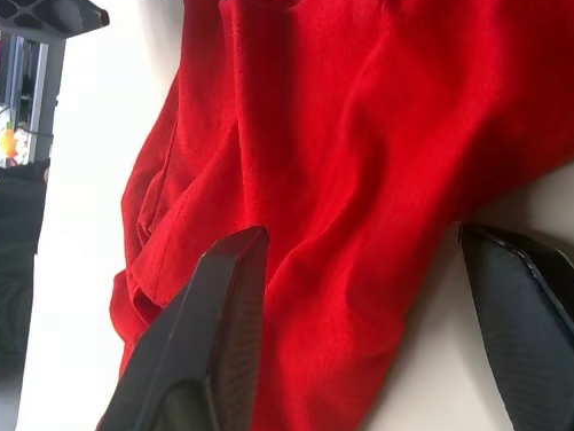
How long would a straight line from the surface at [292, 279] to the surface at [191, 143] be in centimeters? A rough figure will do.
7 centimetres

Give a pixel on a red cloth, and its distance along the optical axis in centimeters.
[385, 100], 10 centimetres

Guess how far the surface at [300, 251] is from the lens. (Unit: centimeters) A rough figure will do.
10 centimetres

